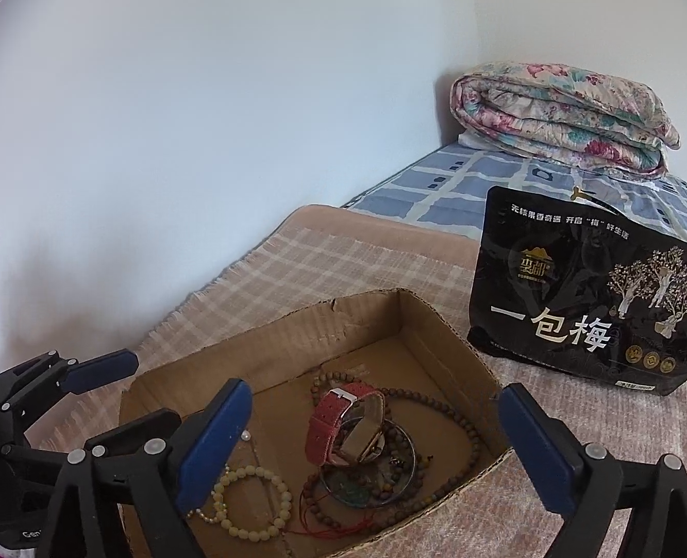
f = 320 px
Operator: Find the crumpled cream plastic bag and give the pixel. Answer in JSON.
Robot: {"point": null}
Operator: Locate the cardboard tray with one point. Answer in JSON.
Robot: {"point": [245, 339]}
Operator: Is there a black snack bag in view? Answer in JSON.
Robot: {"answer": true}
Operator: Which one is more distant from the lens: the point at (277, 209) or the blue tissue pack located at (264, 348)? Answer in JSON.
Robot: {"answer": null}
